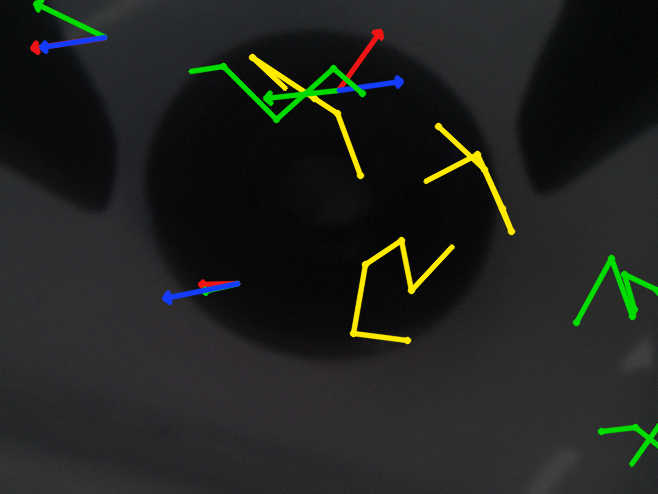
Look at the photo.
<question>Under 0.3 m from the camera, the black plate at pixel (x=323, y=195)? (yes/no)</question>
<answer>yes</answer>
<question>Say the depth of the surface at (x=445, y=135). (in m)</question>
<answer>0.133 m</answer>
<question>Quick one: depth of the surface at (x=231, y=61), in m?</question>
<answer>0.131 m</answer>
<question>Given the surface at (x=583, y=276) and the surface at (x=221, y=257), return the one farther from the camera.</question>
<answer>the surface at (x=583, y=276)</answer>
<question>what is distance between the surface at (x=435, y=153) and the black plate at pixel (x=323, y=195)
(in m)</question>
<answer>0.031 m</answer>
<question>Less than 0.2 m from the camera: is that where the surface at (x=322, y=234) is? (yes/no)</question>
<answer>yes</answer>
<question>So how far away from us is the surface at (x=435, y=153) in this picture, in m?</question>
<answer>0.133 m</answer>
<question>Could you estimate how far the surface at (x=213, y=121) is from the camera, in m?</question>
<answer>0.130 m</answer>
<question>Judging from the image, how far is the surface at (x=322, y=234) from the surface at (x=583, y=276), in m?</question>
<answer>0.078 m</answer>
